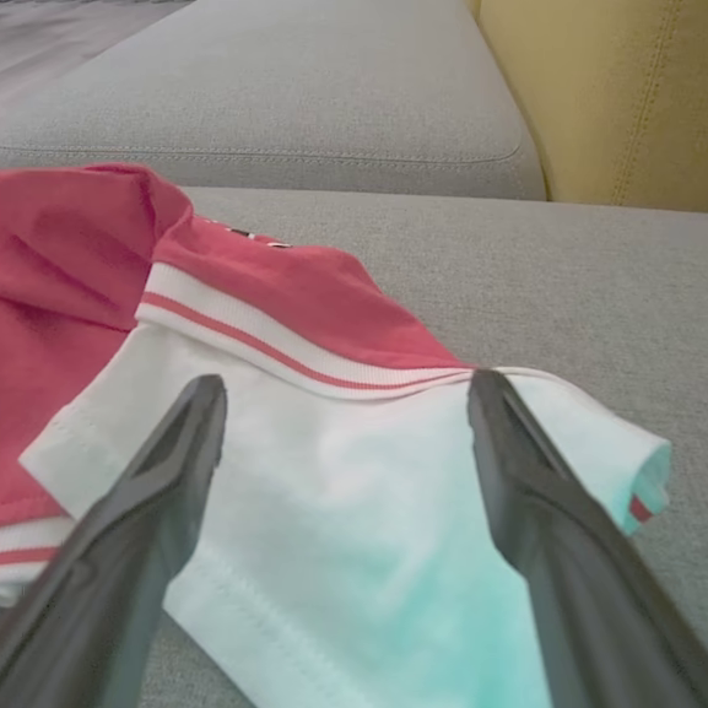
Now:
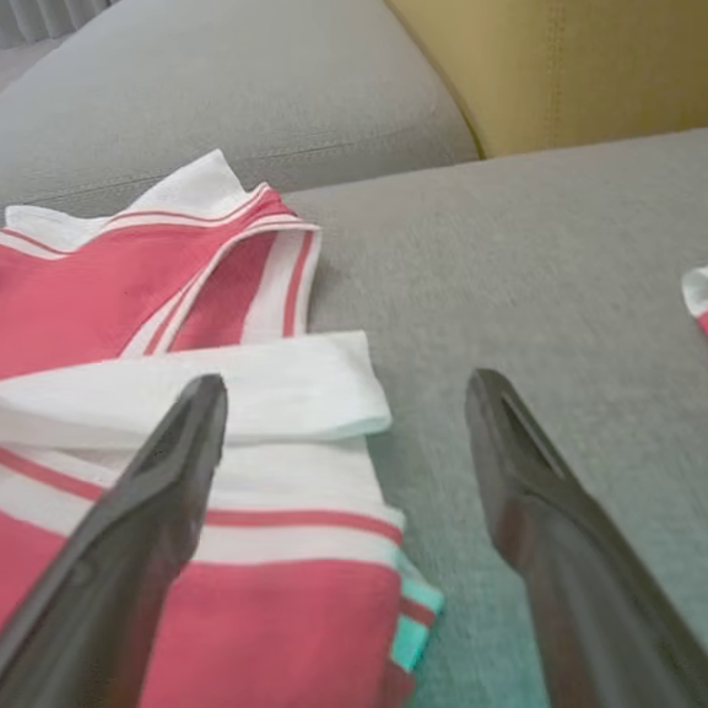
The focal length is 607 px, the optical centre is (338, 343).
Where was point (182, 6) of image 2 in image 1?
[294, 2]
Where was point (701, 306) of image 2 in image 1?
out of view
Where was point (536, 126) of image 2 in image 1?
[608, 183]
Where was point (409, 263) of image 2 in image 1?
[485, 271]
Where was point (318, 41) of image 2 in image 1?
[420, 62]
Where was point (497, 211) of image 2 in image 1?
[566, 246]
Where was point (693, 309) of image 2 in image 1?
out of view
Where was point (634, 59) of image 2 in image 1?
out of view
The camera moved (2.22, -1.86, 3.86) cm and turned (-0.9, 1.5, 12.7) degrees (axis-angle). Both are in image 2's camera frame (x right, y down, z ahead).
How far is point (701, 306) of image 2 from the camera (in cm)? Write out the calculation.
In image 1: out of view, so can't triangulate
Depth by eye ~ 18.3 cm
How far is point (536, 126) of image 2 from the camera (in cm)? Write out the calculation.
In image 1: (608, 183)
Lens distortion: small
Corrected for the turn = (608, 183) rotated by (0.9, -1.5, -12.7) degrees = (548, 121)
Shift in x = 548 - 536 = 12 px
Pixels from centre = 548 - 338 = 210 px
Depth = (focal length * move right - pixels from centre * move ahead) / shift = (607 * 2.22 - 210 * 3.86) / 12 = (1347.54 - 810.6) / 12 = 536.94 / 12 = 44.7 cm
